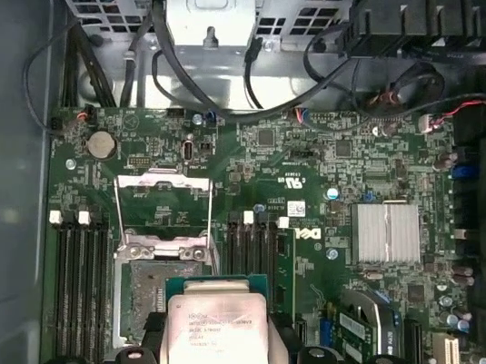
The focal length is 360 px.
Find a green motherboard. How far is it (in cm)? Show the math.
Pixel: (288, 182)
Edges: (46, 236), (451, 236)
Span in pixels = 451 - 46 = 405 px
Real span ≈ 29.8 cm
Distance = focal length × real span / span in pixels = 360 × 29.8 / 405 = 26.5 cm
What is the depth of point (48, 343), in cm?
25.8
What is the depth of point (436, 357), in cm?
25.0
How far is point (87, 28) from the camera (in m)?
0.278
